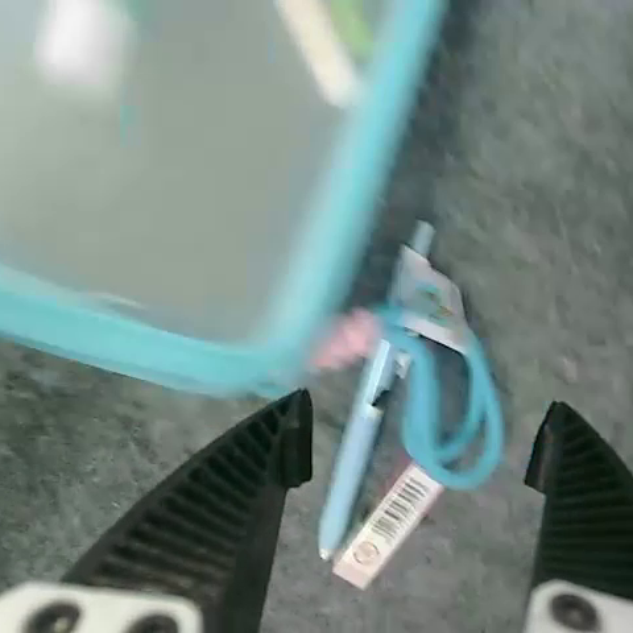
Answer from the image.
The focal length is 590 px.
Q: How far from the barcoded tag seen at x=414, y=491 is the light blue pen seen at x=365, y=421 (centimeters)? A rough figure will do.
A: 4
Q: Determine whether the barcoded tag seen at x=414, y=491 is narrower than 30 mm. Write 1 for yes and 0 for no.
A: 1
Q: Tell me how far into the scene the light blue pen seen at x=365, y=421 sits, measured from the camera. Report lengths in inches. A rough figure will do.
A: 9
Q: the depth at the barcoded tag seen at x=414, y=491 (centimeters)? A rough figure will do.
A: 24
